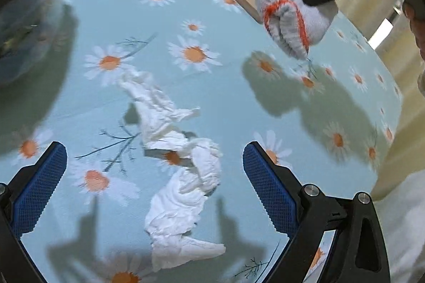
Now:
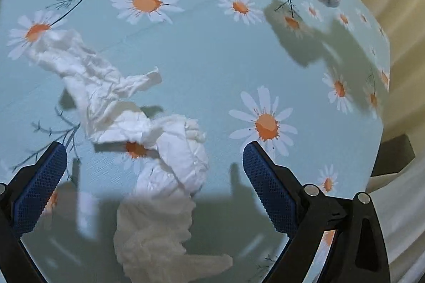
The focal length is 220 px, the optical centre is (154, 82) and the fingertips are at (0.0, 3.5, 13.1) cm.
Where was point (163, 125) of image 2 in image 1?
[196, 142]
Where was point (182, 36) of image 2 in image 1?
[218, 84]
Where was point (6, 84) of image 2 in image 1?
[79, 96]
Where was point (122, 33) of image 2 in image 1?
[174, 76]
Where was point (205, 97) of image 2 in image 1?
[227, 131]
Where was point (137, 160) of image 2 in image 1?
[172, 166]
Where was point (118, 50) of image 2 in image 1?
[169, 88]
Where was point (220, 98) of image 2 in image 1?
[237, 134]
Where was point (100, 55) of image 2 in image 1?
[163, 91]
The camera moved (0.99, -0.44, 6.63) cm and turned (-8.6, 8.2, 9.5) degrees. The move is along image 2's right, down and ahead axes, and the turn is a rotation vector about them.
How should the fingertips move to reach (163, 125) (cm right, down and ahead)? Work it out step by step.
Same point in image 1: (196, 142)
Lens distortion: too large to triangulate
Depth ≈ 11.7 cm
Right of the camera = (x - centre x) · depth / focal length = (163 - 154) · 11.7 / 220 = 0.5 cm
Down from the camera = (y - centre y) · depth / focal length = (125 - 82) · 11.7 / 220 = 2.3 cm
Offset = (right, down, depth) - fingertips = (0.5, 2.3, 11.7) - (0.0, 3.5, 13.1) = (0.5, -1.2, -1.4) cm
Would the fingertips close on that exact spot? maybe
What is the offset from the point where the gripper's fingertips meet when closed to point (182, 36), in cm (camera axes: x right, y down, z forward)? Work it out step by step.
Same point in image 1: (218, 84)
Lens distortion: small
Without the rotation = (218, 84) rotated by (8.6, -8.2, -9.5) degrees = (182, 43)
Shift in y = 43 - 36 = 7 px, too small to triangulate
Depth ≈ 18.7 cm
Right of the camera ≈ 2.5 cm
Down from the camera ≈ -4.0 cm
Offset = (right, down, depth) - fingertips = (2.5, -4.0, 18.7) - (0.0, 3.5, 13.1) = (2.5, -7.5, 5.6) cm
Would the fingertips close on that exact spot? no
